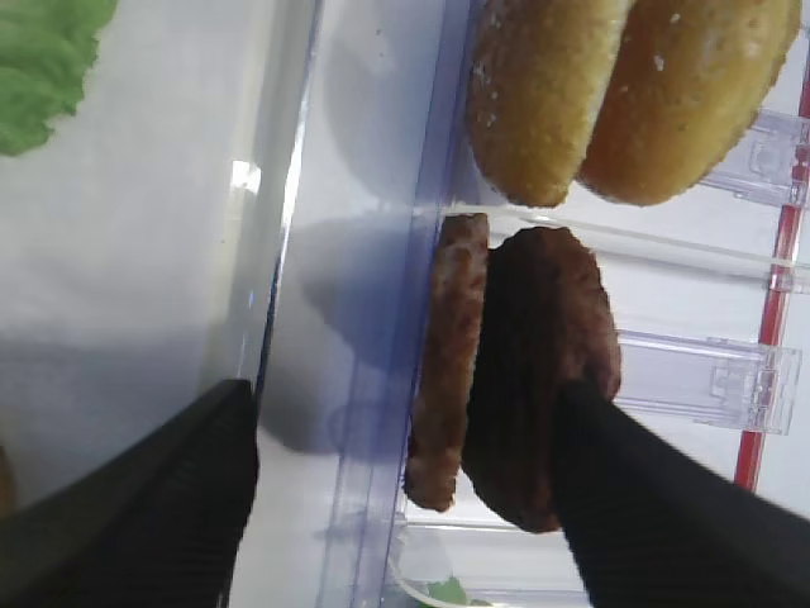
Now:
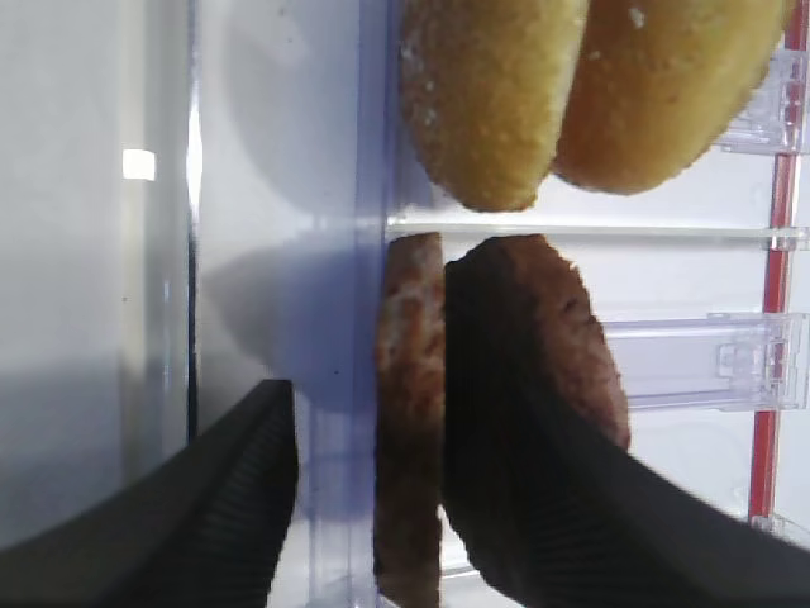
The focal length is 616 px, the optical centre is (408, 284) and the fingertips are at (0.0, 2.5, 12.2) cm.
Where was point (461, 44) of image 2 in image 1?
[523, 65]
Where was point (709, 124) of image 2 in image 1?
[710, 152]
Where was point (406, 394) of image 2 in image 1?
[452, 315]
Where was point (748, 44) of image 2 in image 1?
[743, 93]
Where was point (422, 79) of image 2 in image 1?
[488, 90]
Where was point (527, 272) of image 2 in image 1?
[553, 251]
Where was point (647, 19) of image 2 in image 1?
[666, 65]
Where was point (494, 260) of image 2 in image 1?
[527, 243]
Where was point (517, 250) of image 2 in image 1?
[547, 235]
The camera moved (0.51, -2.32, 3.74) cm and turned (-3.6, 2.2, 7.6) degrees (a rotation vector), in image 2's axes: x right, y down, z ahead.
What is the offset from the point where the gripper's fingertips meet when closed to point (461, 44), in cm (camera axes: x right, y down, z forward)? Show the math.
In image 1: (523, 65)
Lens distortion: small
With the camera's turn undone = (523, 65) rotated by (3.6, -2.2, -7.6) degrees = (468, 10)
Parallax in y = 10 − 44 = -34 px
Pixels from centre = 10 − 284 = -274 px
Depth = (focal length × move down − pixels from centre × move ahead) / parallax = (616 × (-2.32) − (-274) × 3.74) / (-34) = (-1429.12 − (-1024.76)) / (-34) = -404.36 / (-34) = 11.9 cm
Right of the camera = (x − centre x) × depth / focal length = (461 − 408) × 11.9 / 616 = 1.0 cm
Down from the camera = (y − centre y) × depth / focal length = (44 − 284) × 11.9 / 616 = -4.6 cm
From the fingertips = (right, down, depth) − fingertips = (1.0, -4.6, 11.9) − (0.0, 2.5, 12.2) = (1.0, -7.1, -0.3) cm
If I closed now, would that point be between the fingertips? no
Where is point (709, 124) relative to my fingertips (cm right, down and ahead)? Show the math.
In image 1: (710, 152)
Lens distortion: small
With the camera's turn undone = (710, 152) rotated by (3.6, -2.2, -7.6) degrees = (664, 76)
Parallax in y = 76 − 124 = -48 px
Pixels from centre = 76 − 284 = -208 px
Depth = (focal length × move down − pixels from centre × move ahead) / parallax = (616 × (-2.32) − (-208) × 3.74) / (-48) = (-1429.12 − (-777.92)) / (-48) = -651.2 / (-48) = 13.6 cm
Right of the camera = (x − centre x) × depth / focal length = (709 − 408) × 13.6 / 616 = 6.6 cm
Down from the camera = (y − centre y) × depth / focal length = (124 − 284) × 13.6 / 616 = -3.5 cm
From the fingertips = (right, down, depth) − fingertips = (6.6, -3.5, 13.6) − (0.0, 2.5, 12.2) = (6.6, -6.0, 1.4) cm
If I closed now, would that point be between the fingertips? no
